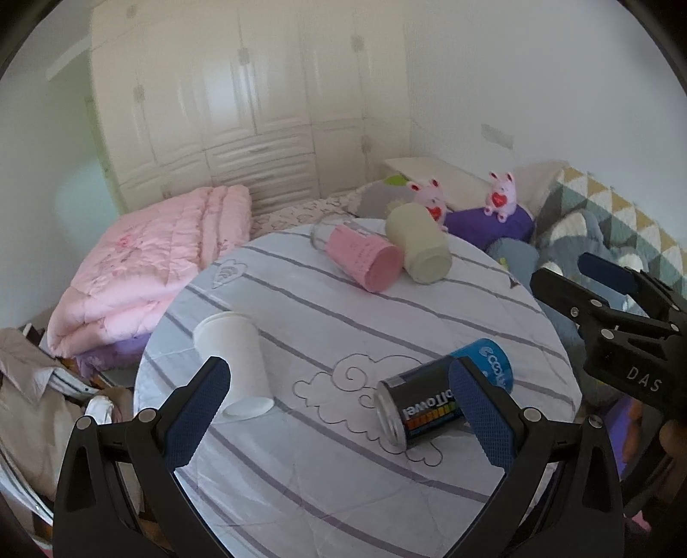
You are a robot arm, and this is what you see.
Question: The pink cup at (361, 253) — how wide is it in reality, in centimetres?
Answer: Around 6.1 centimetres.

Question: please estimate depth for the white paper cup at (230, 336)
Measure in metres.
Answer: Around 0.233 metres.

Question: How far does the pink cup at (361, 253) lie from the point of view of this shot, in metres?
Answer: Around 0.318 metres.

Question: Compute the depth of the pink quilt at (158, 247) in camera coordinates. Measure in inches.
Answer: Around 33.9 inches.

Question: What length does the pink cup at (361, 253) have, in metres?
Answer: Around 0.106 metres.

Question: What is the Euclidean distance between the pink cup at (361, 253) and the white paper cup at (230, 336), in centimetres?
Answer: Around 17.8 centimetres.

